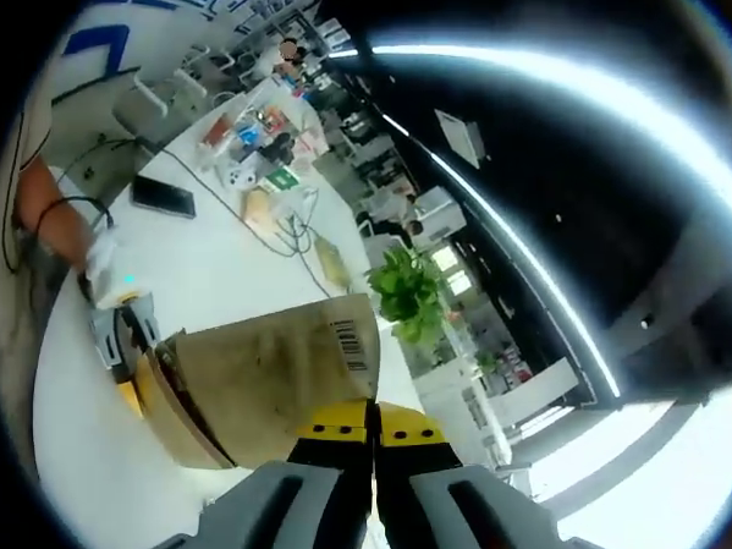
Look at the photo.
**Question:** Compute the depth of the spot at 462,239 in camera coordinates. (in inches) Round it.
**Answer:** approximately 218 inches

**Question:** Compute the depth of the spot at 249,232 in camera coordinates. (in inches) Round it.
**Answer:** approximately 25 inches

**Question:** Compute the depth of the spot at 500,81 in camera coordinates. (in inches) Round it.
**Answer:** approximately 79 inches

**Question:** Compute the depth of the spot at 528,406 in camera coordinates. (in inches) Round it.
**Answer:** approximately 137 inches

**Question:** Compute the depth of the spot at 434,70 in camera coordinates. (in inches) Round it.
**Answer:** approximately 117 inches

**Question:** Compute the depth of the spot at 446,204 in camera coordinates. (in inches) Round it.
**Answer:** approximately 202 inches

